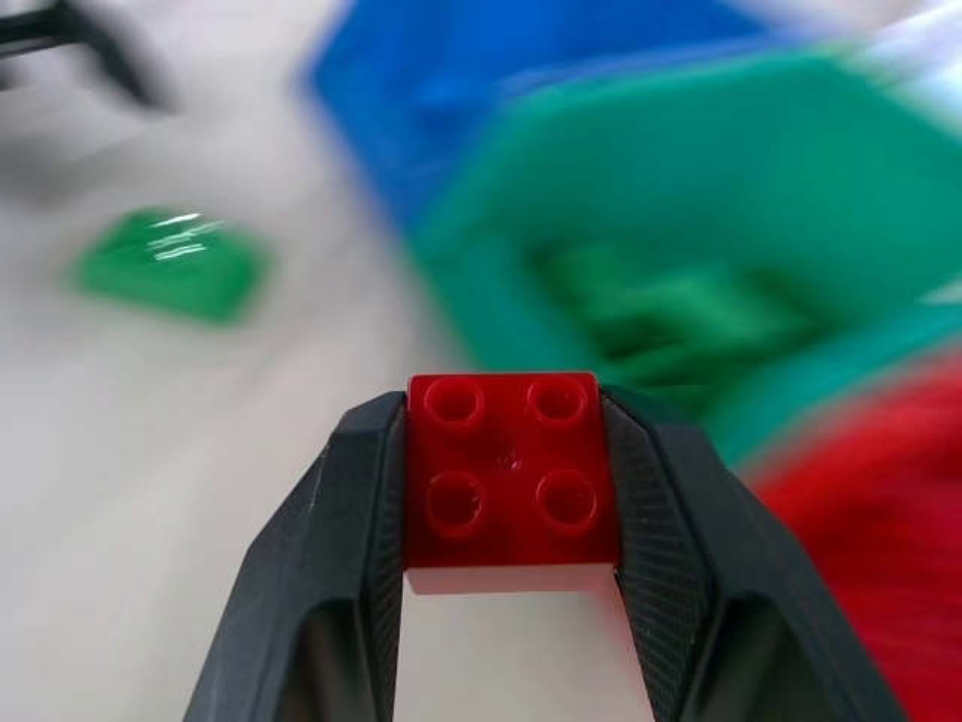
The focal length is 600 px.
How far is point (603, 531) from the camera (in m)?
0.08
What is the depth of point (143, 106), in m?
0.25
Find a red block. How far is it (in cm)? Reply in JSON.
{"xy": [508, 488], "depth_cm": 8.4}
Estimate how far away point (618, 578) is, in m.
0.08
